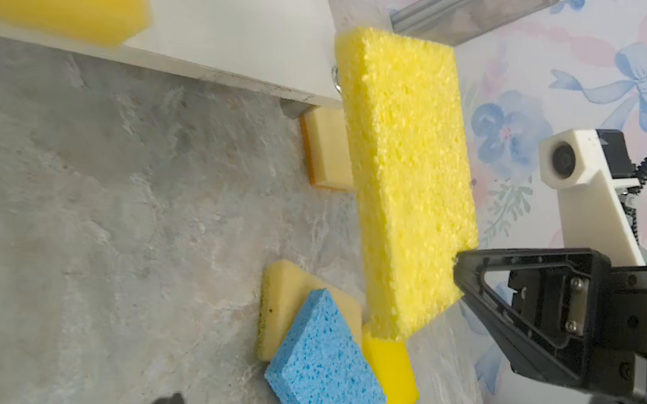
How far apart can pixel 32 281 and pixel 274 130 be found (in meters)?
0.240

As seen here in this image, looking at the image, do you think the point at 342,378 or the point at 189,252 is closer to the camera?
the point at 189,252

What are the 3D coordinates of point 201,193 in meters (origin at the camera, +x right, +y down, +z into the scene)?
(-0.086, -0.008, 0.355)

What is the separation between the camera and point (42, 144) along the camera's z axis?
0.273 metres

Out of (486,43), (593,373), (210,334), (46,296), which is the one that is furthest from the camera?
(486,43)

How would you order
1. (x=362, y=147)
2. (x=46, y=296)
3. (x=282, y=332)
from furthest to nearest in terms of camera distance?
(x=282, y=332) → (x=46, y=296) → (x=362, y=147)

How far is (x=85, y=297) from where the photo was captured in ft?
0.893

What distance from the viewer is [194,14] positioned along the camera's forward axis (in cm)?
29.5

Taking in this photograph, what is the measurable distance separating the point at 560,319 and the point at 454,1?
741mm

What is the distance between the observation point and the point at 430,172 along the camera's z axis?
0.213 m

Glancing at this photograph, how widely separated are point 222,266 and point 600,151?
26.4 centimetres

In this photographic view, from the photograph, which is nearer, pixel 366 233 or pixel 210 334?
pixel 366 233

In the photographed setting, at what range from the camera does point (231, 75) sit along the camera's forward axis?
0.313m

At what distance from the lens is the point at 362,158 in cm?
19.2

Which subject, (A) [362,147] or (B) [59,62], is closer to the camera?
(A) [362,147]

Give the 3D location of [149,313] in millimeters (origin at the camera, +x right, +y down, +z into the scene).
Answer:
(-100, 60, 301)

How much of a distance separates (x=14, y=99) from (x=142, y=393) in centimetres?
16.4

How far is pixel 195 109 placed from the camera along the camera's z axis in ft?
1.221

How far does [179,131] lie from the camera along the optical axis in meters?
0.354

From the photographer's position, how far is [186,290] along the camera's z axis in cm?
32.5

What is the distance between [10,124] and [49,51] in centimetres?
5.0

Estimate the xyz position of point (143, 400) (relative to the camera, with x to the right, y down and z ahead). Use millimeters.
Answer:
(-96, 101, 285)

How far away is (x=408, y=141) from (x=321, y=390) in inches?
8.63
